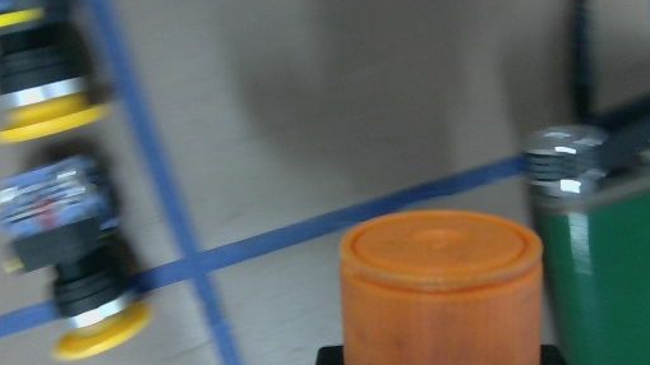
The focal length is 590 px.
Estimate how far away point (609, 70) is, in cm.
28.0
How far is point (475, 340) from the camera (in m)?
0.12
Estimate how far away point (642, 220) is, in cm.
22.1
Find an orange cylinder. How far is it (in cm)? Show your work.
Pixel: (442, 286)
Edge pixels: (345, 340), (539, 340)
Size in pixels = 539 - 345 = 194 px
True size ≈ 4.2 cm
Distance = focal length × true size / size in pixels = 590 × 4.2 / 194 = 12.8 cm
